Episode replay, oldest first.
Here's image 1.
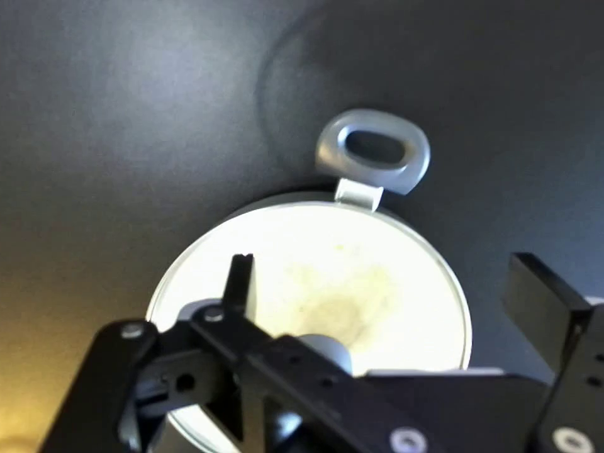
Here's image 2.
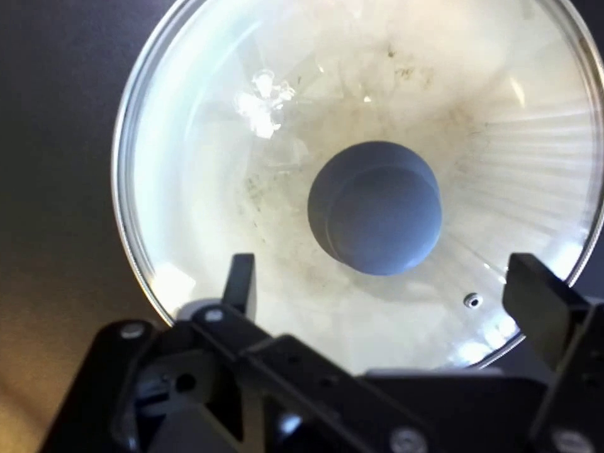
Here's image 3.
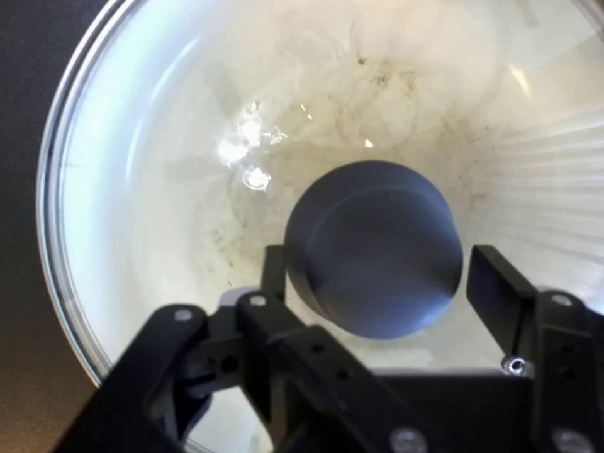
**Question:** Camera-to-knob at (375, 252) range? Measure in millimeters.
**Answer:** 160 mm.

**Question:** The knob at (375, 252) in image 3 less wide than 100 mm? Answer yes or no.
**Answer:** Yes.

